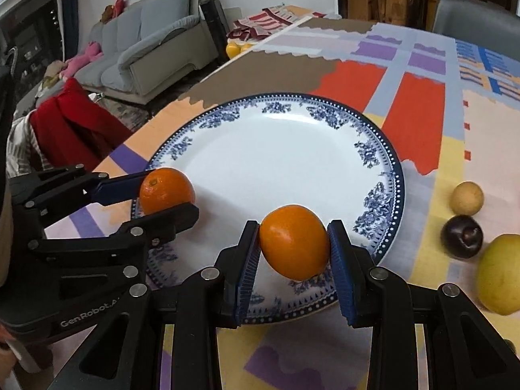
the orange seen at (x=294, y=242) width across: 0.03m
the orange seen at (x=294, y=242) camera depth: 0.10m
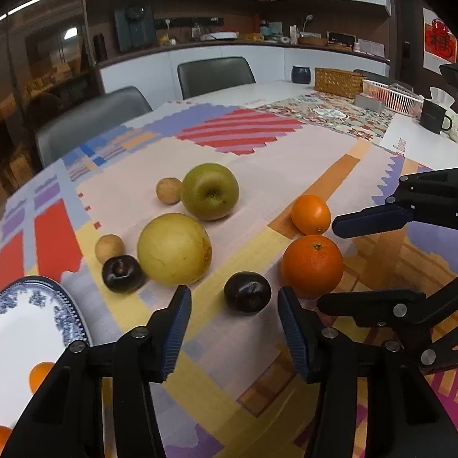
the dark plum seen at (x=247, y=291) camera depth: 0.12m
